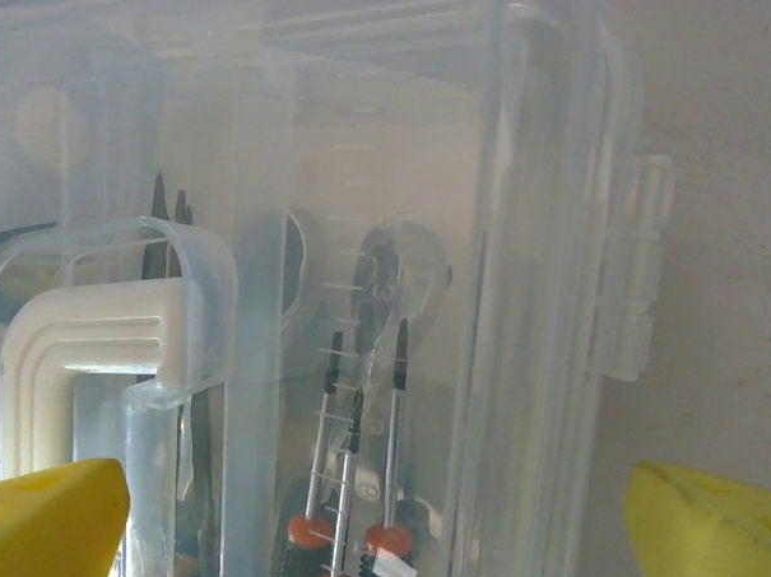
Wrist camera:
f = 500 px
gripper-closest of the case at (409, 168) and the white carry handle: The white carry handle
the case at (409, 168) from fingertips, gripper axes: Right 14 mm, up 32 mm, forward 131 mm
